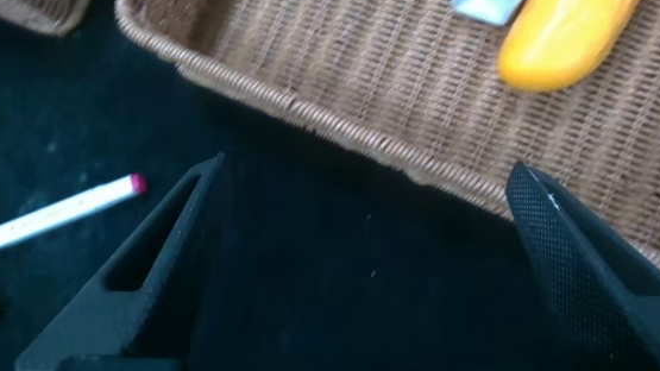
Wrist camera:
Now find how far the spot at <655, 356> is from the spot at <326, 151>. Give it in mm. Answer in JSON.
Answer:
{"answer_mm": 228}
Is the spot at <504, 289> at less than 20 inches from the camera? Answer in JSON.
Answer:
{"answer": true}
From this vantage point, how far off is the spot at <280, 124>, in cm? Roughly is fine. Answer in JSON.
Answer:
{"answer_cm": 29}
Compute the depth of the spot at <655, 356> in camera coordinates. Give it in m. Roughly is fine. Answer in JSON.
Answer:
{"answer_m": 0.07}
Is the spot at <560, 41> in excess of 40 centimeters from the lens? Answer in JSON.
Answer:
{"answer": false}
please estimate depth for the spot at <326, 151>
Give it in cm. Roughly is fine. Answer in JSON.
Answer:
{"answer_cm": 28}
